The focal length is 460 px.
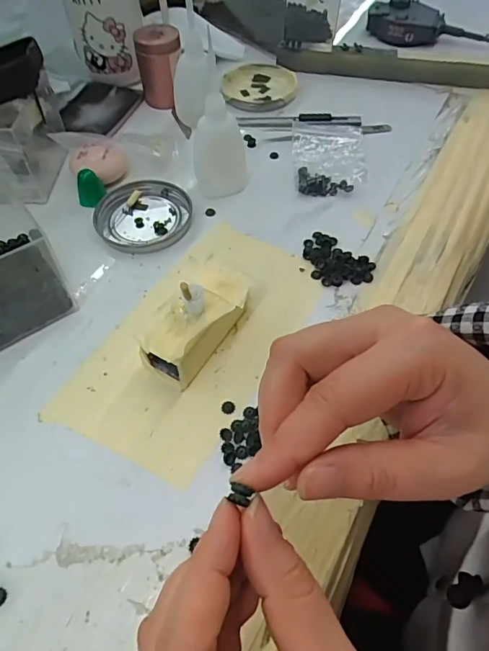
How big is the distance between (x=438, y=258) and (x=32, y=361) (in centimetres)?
30.3

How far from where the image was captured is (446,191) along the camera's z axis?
38.4 centimetres

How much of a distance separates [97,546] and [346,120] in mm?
418

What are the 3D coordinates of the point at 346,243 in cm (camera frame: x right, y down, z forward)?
(8.1, -6.5, 36.1)

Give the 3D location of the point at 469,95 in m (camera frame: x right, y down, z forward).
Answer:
(0.236, -0.242, 0.480)

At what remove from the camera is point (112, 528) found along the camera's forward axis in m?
0.247

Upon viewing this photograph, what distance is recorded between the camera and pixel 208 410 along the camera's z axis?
0.933 feet

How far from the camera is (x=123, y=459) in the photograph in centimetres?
26.8

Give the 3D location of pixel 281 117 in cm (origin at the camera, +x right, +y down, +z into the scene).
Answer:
(3.8, -21.2, 46.5)

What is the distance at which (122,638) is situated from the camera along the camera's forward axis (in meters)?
0.220

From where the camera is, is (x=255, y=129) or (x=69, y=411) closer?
(x=69, y=411)

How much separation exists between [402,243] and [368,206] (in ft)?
0.164

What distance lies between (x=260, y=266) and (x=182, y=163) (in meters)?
0.124

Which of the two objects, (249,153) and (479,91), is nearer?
(249,153)

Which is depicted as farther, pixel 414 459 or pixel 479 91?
pixel 479 91

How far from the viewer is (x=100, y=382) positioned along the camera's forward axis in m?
0.297

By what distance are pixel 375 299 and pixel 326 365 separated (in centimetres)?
17.9

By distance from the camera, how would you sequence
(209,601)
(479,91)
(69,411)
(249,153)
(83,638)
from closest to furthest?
(209,601)
(83,638)
(69,411)
(249,153)
(479,91)

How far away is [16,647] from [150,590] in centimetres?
6.5

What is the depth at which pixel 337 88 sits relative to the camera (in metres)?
0.497

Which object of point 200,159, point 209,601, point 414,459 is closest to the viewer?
point 209,601

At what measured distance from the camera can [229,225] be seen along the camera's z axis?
0.374 m

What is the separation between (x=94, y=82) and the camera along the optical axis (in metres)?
0.498
